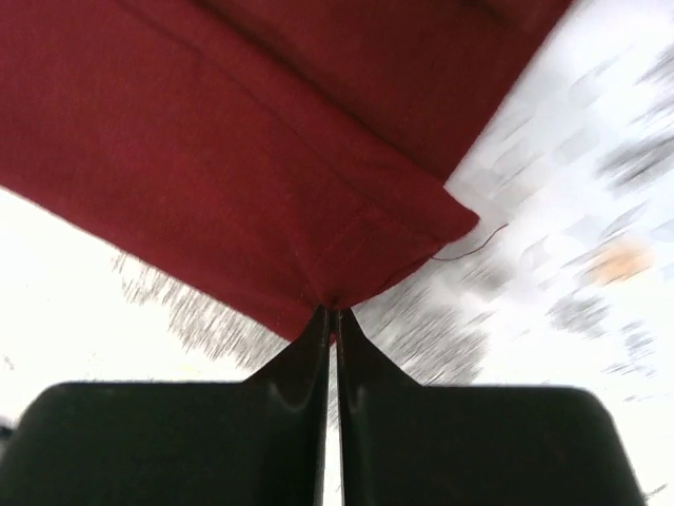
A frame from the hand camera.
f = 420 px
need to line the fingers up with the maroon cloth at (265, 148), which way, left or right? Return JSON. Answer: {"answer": "left"}
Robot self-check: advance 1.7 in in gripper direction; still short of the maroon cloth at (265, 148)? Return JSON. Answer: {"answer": false}
